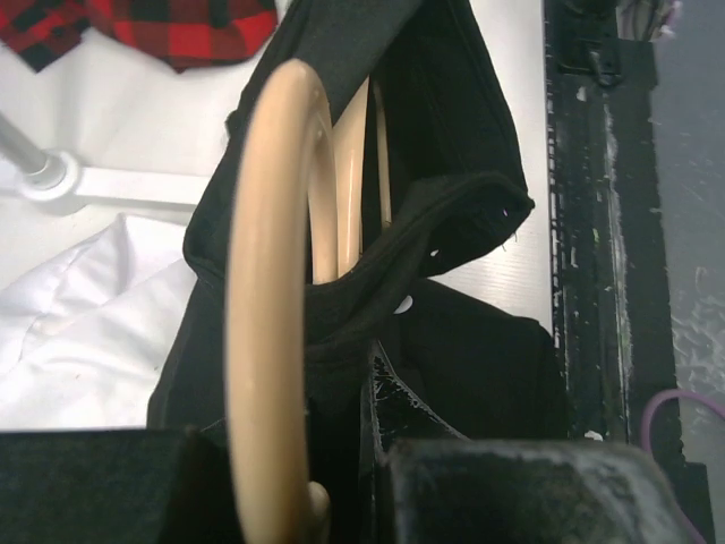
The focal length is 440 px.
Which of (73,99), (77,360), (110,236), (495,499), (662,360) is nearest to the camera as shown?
(495,499)

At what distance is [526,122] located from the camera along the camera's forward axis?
469 mm

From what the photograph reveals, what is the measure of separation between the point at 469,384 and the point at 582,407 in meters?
0.131

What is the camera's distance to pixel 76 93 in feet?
1.476

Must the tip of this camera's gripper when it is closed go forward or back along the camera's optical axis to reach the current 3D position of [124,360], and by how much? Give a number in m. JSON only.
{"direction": "forward", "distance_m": 0.154}

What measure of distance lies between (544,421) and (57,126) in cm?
53.2

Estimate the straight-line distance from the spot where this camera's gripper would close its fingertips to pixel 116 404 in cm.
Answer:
22.9

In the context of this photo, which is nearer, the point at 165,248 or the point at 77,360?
the point at 77,360

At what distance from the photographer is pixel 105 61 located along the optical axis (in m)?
0.462

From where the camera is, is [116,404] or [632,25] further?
[632,25]

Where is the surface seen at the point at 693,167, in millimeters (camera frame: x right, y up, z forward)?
(341, 114, 456)

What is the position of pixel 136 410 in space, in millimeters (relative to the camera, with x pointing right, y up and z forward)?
(-158, -92, 298)

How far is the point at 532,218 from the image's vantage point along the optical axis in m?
0.437

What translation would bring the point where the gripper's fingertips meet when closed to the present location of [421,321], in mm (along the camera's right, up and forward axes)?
(50, -11, 198)

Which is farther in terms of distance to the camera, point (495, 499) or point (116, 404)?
point (116, 404)

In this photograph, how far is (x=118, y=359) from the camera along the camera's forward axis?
0.301m

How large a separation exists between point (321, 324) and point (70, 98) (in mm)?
508

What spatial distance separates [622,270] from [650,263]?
0.098 feet

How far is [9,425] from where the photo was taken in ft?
0.914

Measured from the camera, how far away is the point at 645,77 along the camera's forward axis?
0.485 m

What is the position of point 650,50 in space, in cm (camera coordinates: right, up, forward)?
(32.2, 25.7, 49.7)

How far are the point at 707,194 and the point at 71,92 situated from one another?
664mm

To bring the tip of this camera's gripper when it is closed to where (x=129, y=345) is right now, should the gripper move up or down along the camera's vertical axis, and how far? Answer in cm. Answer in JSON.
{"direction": "down", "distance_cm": 2.4}

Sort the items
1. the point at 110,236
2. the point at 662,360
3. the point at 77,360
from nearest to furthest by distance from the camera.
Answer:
the point at 77,360 → the point at 110,236 → the point at 662,360

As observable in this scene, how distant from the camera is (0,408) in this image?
0.277 meters

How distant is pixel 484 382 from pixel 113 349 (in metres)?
0.267

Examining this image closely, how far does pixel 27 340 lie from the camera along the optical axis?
29.9cm
